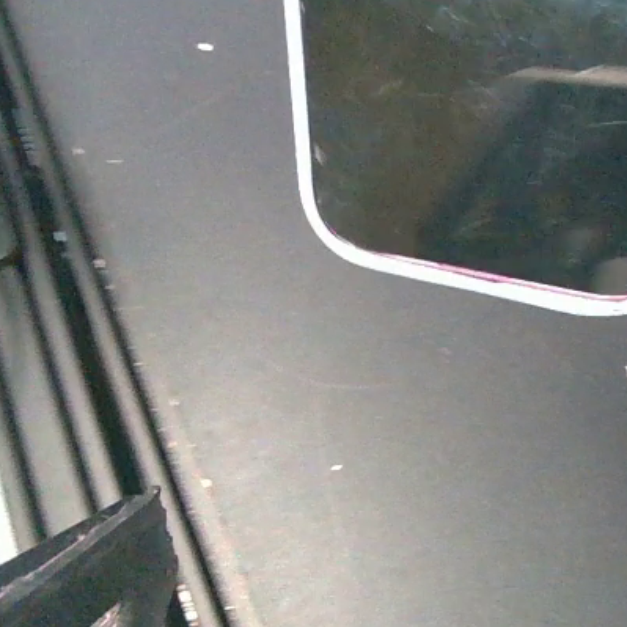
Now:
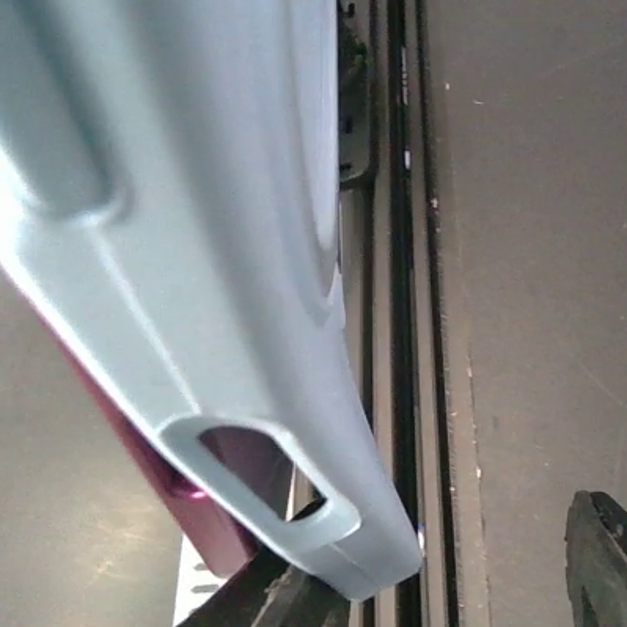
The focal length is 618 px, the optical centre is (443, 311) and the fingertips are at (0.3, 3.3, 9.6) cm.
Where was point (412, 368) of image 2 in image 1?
[118, 420]
